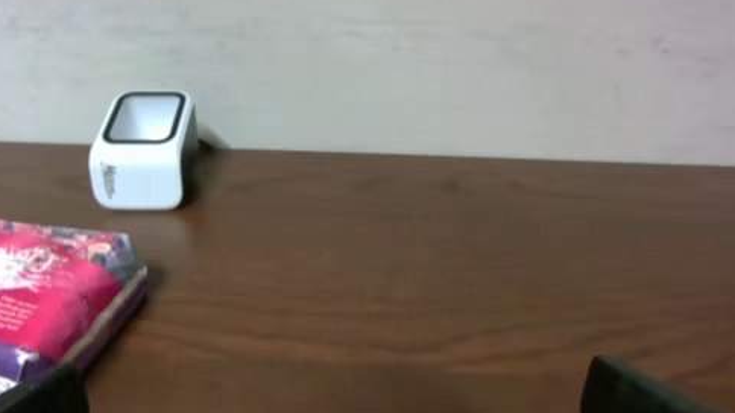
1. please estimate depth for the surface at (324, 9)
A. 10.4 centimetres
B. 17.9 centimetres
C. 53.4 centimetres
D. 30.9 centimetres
C
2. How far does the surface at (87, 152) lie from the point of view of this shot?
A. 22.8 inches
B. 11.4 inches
A
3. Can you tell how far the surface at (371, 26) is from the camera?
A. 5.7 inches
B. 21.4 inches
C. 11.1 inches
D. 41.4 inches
B
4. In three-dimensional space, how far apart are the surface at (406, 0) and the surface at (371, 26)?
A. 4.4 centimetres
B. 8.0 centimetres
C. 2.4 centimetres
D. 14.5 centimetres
A
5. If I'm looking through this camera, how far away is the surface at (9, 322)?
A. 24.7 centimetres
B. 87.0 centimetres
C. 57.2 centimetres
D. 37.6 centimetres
A
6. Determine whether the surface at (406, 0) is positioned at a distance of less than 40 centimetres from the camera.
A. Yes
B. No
B
